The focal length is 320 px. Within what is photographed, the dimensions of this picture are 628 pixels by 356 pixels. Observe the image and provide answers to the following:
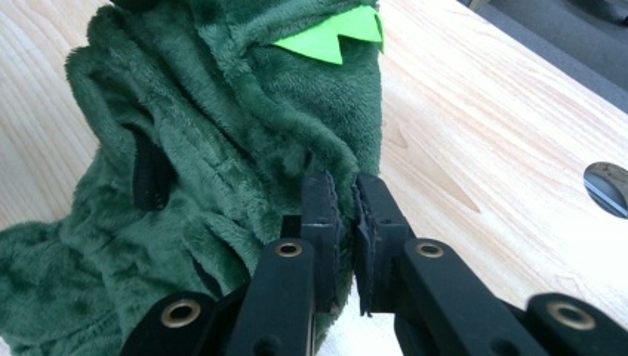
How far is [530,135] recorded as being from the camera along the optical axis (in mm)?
270

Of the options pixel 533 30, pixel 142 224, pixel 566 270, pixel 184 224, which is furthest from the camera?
pixel 533 30

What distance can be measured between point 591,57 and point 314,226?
1661mm

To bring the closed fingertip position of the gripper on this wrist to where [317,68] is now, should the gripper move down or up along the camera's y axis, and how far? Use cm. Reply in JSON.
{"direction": "up", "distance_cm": 4.1}

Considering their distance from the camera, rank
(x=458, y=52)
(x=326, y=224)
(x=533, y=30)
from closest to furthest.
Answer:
(x=326, y=224), (x=458, y=52), (x=533, y=30)

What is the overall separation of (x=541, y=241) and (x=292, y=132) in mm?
223

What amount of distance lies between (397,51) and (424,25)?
50 mm

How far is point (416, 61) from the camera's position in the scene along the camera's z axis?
0.298 m

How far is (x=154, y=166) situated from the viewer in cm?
14.2

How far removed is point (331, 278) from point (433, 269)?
2.5cm

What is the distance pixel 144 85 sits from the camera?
0.389 ft

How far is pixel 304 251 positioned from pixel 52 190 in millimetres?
231

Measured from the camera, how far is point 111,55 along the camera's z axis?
117mm

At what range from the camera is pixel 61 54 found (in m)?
0.272

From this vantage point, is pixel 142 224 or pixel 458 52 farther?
pixel 458 52

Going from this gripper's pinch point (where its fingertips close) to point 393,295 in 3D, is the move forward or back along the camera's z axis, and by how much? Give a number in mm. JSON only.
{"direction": "back", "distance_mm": 35}

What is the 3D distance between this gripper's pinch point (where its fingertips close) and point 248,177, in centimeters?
3.3

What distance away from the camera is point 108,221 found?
0.170 meters

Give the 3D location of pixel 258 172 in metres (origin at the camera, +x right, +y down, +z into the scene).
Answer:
(-0.020, -0.002, 0.118)

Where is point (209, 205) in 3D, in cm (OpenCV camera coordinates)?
(-4.4, 1.1, 13.9)

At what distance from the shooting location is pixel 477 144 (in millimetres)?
261

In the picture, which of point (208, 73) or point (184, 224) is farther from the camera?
point (184, 224)

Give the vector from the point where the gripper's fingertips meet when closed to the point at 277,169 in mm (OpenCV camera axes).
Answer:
(-21, -11, 0)

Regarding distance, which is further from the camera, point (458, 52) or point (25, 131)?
point (458, 52)

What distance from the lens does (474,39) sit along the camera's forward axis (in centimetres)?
32.0

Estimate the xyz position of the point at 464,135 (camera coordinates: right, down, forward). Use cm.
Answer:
(12.5, -3.6, 26.4)

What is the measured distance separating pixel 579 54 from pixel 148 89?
1.638 metres
